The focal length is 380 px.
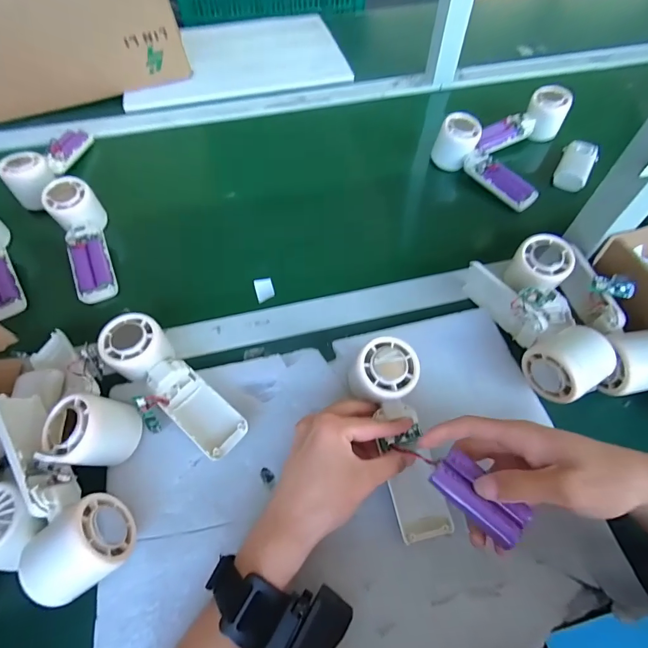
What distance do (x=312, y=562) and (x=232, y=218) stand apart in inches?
31.28

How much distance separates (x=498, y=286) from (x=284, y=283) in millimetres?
666

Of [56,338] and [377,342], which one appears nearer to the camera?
[377,342]

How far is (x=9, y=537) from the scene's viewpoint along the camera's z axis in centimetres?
27.5

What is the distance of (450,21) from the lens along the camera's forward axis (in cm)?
60.7

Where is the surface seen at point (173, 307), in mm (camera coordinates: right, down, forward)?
(-362, -40, 925)

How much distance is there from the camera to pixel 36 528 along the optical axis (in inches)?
11.25

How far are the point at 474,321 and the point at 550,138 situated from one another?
15.32 inches

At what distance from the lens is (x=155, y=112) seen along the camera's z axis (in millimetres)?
654

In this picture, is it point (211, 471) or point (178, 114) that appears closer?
point (211, 471)

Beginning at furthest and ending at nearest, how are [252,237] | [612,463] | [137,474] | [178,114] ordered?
[252,237] → [178,114] → [137,474] → [612,463]

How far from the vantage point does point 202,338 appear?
0.425m

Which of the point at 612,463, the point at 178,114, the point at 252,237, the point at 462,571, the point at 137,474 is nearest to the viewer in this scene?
the point at 612,463

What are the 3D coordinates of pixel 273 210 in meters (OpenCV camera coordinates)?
(-0.124, -0.277, 0.941)

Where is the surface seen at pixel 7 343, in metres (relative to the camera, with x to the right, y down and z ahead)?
(-0.324, 0.020, 0.394)

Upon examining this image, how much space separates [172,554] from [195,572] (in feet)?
0.076

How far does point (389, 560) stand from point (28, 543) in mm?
269

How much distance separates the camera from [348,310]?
0.441 m

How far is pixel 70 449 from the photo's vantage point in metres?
0.300

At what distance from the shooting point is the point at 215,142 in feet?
2.766

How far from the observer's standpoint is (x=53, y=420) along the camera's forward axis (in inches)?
12.87

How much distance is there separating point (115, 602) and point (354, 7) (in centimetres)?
169.3

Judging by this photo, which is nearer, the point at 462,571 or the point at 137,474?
the point at 462,571
